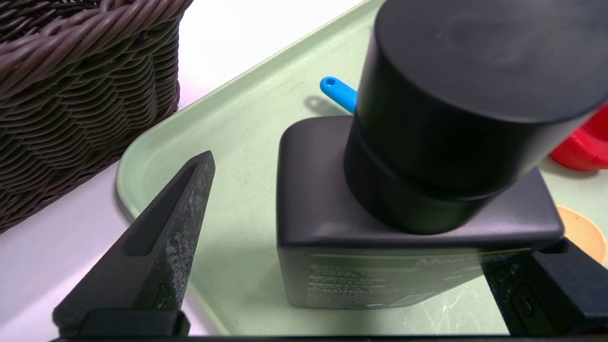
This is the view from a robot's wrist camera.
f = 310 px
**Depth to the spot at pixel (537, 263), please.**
0.071 m.

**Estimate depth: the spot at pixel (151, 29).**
0.128 m.

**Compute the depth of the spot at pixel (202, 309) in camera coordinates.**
0.149 m.

